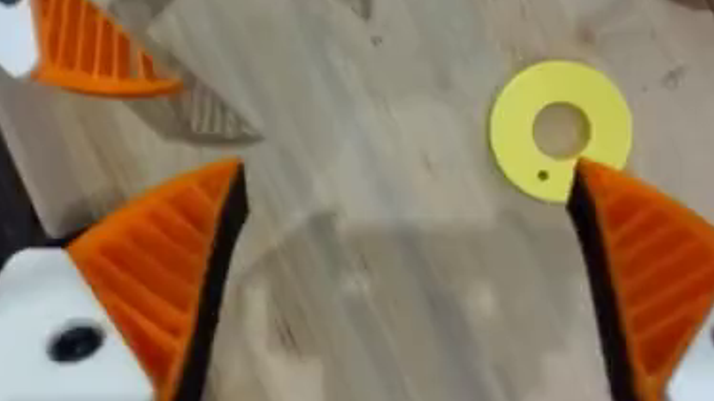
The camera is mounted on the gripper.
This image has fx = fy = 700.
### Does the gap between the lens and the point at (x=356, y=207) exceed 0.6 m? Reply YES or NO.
NO

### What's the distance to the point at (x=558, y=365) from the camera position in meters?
The depth is 0.444 m.

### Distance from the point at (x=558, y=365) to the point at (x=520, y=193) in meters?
Around 0.112 m.

